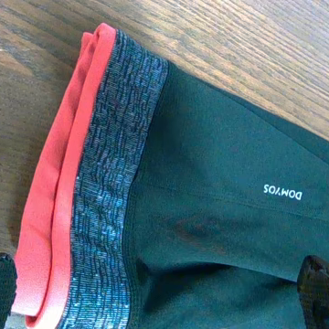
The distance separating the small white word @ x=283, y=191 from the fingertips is 19.1 cm.
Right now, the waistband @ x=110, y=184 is 9.1 cm from the gripper tips.
